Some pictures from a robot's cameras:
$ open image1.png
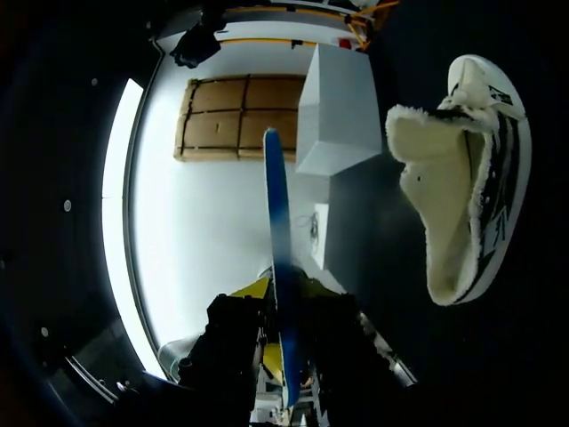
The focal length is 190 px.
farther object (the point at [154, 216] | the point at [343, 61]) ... The point at [154, 216].
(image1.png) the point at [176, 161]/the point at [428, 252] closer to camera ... The point at [428, 252].
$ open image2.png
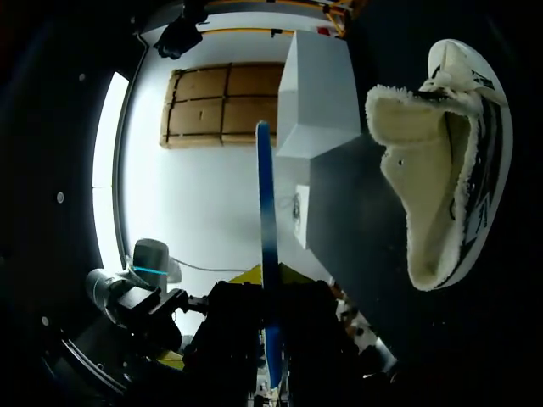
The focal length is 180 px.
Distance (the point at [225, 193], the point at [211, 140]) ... 0.47 m.
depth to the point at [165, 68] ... 1.28 m.
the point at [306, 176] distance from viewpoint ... 1.55 m.
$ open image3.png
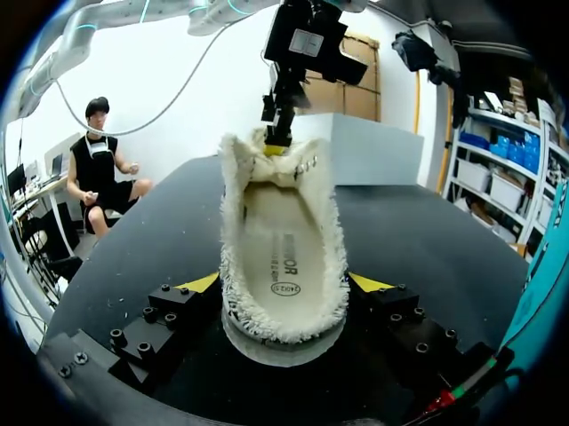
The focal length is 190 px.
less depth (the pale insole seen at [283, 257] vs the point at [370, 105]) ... The pale insole seen at [283, 257].
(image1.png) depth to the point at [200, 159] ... 1.44 m.
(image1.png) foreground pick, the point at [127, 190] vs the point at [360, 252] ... The point at [360, 252].
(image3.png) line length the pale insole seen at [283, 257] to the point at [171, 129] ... 1.63 m.
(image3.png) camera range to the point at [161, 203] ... 0.26 m.
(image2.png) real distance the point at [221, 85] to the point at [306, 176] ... 1.13 m.
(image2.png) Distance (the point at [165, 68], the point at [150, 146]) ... 0.93 m.
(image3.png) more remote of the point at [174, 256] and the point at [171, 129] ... The point at [171, 129].
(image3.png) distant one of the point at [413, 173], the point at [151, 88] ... The point at [151, 88].
